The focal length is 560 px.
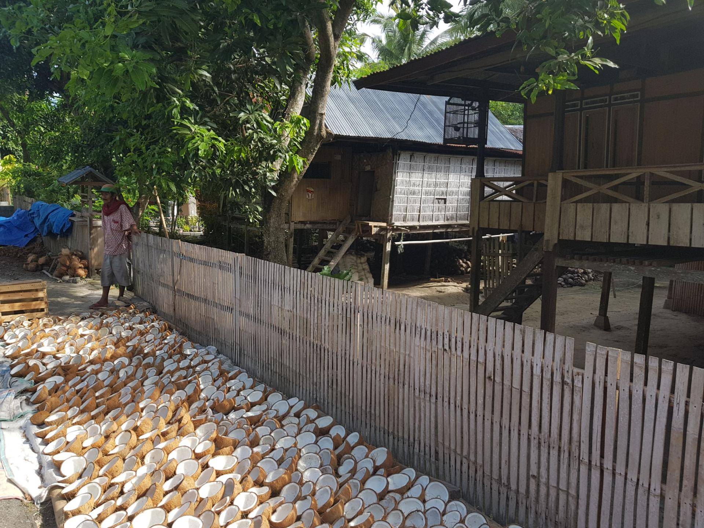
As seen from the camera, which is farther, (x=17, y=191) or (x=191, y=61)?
(x=17, y=191)

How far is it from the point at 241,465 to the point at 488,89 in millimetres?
8470

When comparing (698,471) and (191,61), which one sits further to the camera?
(191,61)

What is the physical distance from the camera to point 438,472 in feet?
14.9

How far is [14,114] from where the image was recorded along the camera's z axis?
20.3 metres

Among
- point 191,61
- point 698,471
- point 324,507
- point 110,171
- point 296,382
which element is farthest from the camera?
point 110,171

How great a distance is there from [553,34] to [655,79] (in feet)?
11.6

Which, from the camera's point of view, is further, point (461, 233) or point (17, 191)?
point (17, 191)

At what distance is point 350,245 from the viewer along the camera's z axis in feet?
56.5

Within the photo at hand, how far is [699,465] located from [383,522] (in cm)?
189

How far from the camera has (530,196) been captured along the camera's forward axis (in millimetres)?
11406

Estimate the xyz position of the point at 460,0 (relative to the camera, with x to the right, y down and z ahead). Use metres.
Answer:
(1.19, -2.88, 6.14)

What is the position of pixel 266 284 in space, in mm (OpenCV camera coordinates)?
(-1012, 245, 6645)

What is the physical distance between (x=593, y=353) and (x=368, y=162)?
1381cm

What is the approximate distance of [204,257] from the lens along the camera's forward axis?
7.92 metres

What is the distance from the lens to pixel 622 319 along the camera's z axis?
13.1 m

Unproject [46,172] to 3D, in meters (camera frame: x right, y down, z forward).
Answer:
(-12.34, -3.67, 22.67)

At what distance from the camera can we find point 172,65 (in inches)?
301

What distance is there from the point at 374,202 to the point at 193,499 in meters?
13.3

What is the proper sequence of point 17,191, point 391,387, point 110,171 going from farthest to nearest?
point 17,191 → point 110,171 → point 391,387

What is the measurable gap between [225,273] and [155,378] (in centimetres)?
178

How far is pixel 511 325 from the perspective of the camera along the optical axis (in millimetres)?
3918

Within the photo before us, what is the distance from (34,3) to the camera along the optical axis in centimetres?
639
